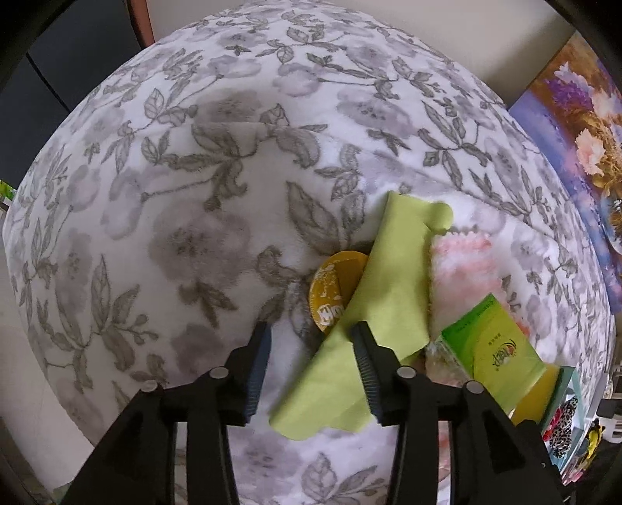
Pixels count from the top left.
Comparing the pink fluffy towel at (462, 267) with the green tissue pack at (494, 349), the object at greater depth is the pink fluffy towel.
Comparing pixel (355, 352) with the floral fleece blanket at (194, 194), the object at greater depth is the floral fleece blanket at (194, 194).
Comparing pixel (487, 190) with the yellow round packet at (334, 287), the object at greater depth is pixel (487, 190).
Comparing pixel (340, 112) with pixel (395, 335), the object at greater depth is pixel (340, 112).
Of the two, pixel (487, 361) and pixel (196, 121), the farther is pixel (196, 121).
